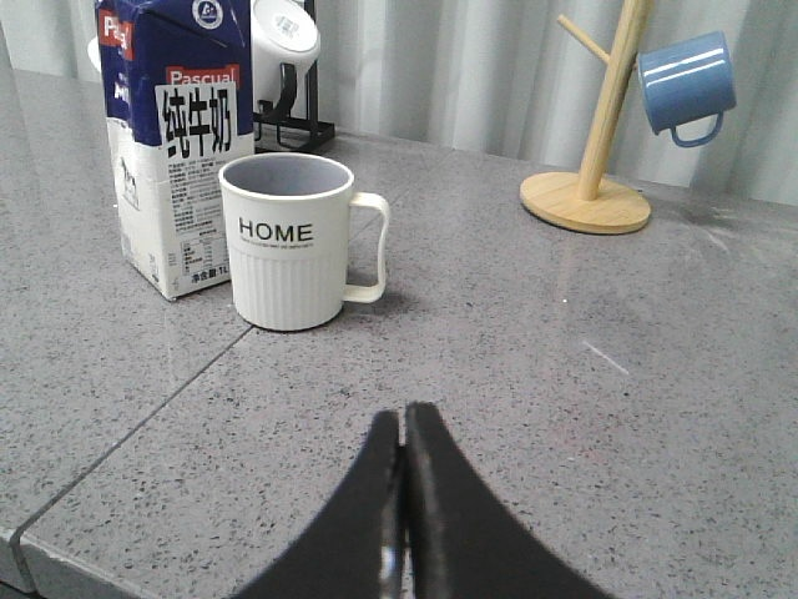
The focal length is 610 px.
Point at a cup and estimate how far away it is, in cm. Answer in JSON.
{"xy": [287, 202], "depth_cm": 35.1}
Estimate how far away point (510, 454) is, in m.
0.32
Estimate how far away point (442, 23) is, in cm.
76.6
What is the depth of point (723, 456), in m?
0.33
